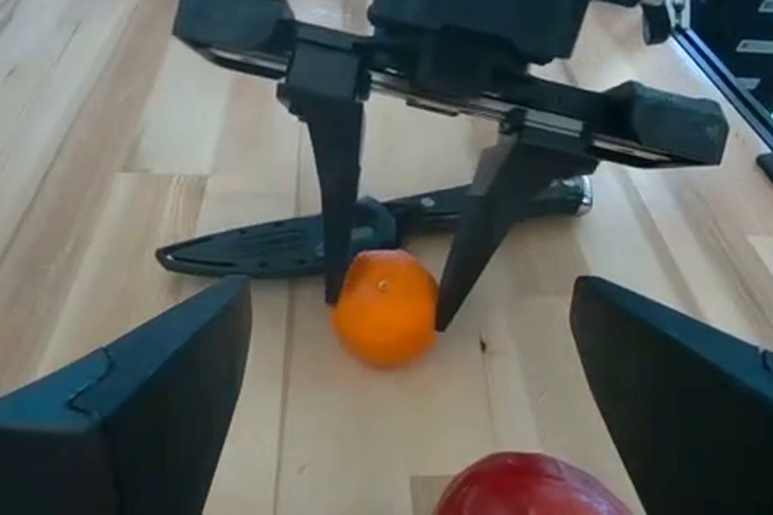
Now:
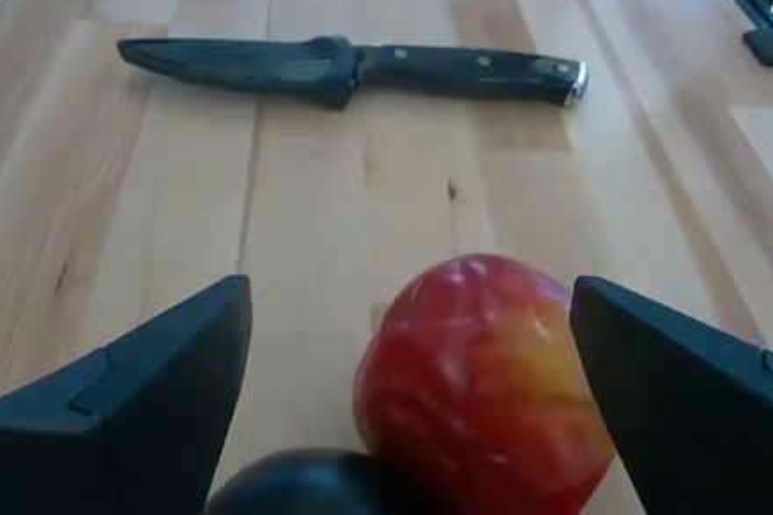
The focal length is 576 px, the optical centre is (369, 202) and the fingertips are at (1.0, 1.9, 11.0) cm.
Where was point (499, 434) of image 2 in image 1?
out of view
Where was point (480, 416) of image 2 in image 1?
out of view
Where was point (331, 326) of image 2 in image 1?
[370, 499]
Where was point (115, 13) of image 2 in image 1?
[156, 165]
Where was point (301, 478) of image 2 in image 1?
out of view
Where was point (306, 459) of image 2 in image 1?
out of view
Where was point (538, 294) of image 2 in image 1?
[578, 504]
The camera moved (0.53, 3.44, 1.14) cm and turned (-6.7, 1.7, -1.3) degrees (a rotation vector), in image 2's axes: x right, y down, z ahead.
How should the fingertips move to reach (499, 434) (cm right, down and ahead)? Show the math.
Same point in image 1: out of view, so can't triangulate
Depth by eye ≈ 10.9 cm
Right of the camera = (x - centre x) * depth / focal length = (499 - 369) * 10.9 / 576 = 2.5 cm
Down from the camera = (y - centre y) * depth / focal length = (434 - 202) * 10.9 / 576 = 4.4 cm
From the fingertips = (right, down, depth) - fingertips = (2.5, 4.4, 10.9) - (1.0, 1.9, 11.0) = (1.5, 2.5, -0.1) cm
Between the fingers? no
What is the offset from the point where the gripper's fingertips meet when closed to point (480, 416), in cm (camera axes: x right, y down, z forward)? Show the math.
Same point in image 1: out of view, so can't triangulate
Depth by eye ≈ 11.1 cm
Right of the camera = (x - centre x) * depth / focal length = (480 - 369) * 11.1 / 576 = 2.1 cm
Down from the camera = (y - centre y) * depth / focal length = (416 - 202) * 11.1 / 576 = 4.1 cm
From the fingertips = (right, down, depth) - fingertips = (2.1, 4.1, 11.1) - (1.0, 1.9, 11.0) = (1.1, 2.2, 0.1) cm
Between the fingers? no
